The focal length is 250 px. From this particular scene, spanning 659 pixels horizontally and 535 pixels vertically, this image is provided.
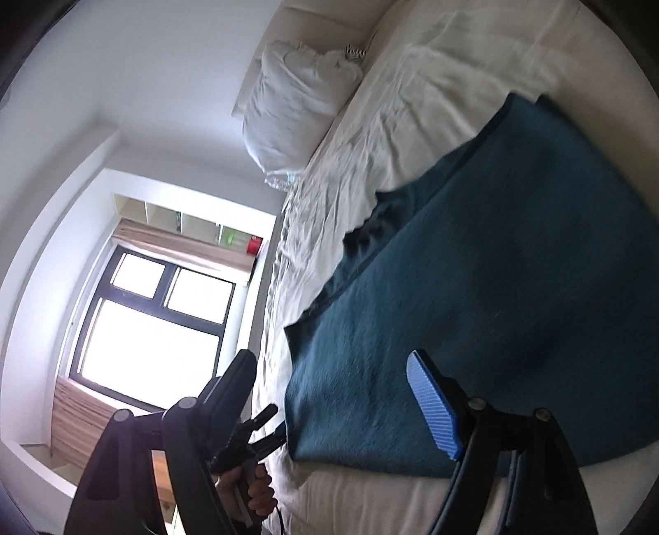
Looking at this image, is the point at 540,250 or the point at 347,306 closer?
the point at 540,250

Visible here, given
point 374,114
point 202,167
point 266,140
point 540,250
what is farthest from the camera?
point 202,167

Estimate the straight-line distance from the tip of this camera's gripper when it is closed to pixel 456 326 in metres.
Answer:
0.08

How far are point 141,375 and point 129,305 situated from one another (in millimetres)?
711

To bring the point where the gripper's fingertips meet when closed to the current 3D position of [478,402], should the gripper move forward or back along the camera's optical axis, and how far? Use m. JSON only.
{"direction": "back", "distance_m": 0.057}

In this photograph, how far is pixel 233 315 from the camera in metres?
2.33

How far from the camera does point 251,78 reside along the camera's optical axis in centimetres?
125.8

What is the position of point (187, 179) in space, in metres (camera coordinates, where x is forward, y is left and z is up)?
(1.785, 1.232, 0.899)

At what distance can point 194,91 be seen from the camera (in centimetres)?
134.9

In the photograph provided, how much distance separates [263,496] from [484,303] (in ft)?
1.32

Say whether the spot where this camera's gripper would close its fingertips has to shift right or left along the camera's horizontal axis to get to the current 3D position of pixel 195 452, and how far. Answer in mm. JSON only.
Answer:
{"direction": "left", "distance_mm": 39}

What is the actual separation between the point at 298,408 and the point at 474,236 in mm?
314

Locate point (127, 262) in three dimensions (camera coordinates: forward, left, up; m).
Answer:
(2.100, 2.221, 0.235)

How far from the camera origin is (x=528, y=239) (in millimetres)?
110

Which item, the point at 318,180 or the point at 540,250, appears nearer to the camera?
the point at 540,250

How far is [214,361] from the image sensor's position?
6.971ft

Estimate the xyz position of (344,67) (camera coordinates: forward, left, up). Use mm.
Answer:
(753, -57, 892)

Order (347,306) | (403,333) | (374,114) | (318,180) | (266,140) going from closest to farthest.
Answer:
(403,333)
(347,306)
(374,114)
(318,180)
(266,140)

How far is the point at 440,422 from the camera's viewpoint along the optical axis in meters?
0.07

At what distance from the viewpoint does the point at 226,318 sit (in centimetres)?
234.6

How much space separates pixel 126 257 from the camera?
2111 millimetres

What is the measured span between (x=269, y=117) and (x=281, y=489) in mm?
1233

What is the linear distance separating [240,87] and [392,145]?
71.07 inches

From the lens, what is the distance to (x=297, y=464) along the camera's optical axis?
298 millimetres

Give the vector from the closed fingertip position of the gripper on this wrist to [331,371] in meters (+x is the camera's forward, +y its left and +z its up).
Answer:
(0.150, 0.000, -0.064)

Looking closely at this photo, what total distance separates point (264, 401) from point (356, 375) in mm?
426

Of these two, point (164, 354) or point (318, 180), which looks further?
point (164, 354)
